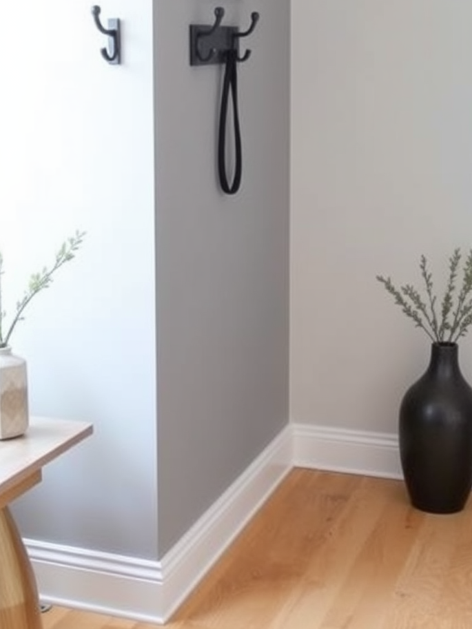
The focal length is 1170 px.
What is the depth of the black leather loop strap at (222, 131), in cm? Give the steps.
Edges: (229, 49), (229, 195)
Physical size ~ 35.7 cm
Size in the image = 195 - 49 = 146 px
Depth = focal length * physical size / size in the image = 1170 * 35.7 / 146 = 286.1 cm
